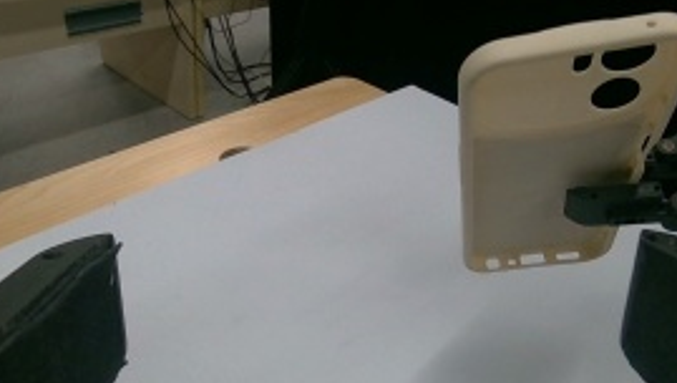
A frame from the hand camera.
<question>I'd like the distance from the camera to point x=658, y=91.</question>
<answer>Somewhere near 0.218 m.</answer>
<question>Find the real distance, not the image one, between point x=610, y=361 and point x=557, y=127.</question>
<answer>The distance is about 0.202 m.</answer>
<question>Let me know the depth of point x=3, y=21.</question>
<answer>I'd say 1.279 m.</answer>
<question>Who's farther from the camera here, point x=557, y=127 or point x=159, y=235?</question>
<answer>Looks like point x=159, y=235.</answer>
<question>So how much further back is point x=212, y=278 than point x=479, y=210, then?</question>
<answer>Close to 0.089 m.</answer>
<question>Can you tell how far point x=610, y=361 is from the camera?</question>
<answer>0.357 m or so.</answer>
